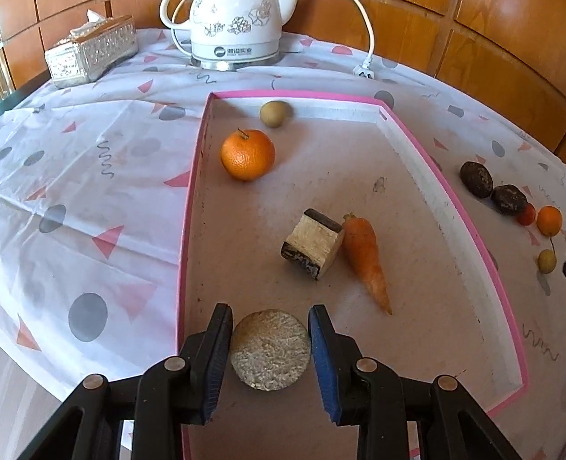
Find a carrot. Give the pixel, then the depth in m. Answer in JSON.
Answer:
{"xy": [365, 259], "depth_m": 0.156}

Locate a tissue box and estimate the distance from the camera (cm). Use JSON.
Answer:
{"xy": [92, 50], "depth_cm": 32.3}

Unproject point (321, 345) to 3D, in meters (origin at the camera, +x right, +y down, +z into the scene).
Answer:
(0.014, 0.039, 0.088)

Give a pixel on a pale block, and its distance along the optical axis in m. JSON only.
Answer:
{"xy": [311, 248], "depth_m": 0.142}

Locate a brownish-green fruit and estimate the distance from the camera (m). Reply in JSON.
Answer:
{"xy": [276, 113], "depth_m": 0.248}

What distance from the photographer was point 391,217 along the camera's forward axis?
0.200 m

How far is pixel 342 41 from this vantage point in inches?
17.04

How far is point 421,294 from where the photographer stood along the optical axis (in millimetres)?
161

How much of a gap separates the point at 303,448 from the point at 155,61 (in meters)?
0.561

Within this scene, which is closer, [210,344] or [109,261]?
[210,344]

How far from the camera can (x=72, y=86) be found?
352 mm

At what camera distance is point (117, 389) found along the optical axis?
61 mm

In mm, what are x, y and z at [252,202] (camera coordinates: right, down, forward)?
(-21, -19, 194)

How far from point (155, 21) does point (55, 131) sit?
410mm

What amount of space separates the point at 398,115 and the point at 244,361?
13.52 inches

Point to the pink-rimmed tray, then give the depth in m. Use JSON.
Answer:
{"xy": [293, 94], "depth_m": 0.264}

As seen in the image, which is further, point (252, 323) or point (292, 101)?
point (292, 101)

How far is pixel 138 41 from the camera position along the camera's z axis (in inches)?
17.83

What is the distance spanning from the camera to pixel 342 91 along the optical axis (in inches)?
12.45

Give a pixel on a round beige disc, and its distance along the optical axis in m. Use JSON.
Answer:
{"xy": [270, 351], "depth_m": 0.107}

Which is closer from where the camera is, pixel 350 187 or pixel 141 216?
pixel 141 216

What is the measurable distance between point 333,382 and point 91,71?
0.560 metres

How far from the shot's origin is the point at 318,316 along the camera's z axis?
0.103 meters
